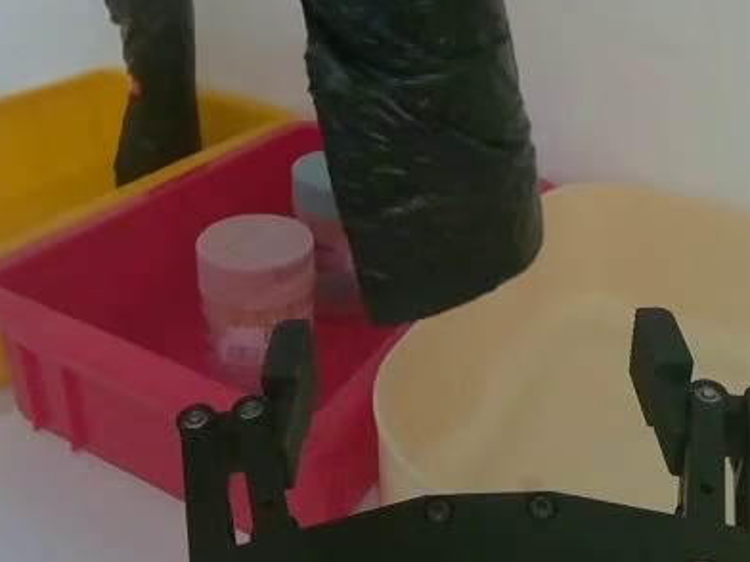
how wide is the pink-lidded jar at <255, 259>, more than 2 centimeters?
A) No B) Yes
B
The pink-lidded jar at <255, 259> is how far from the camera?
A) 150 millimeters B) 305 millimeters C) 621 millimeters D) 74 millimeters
B
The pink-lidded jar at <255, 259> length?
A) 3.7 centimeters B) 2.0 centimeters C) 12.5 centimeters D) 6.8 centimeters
D
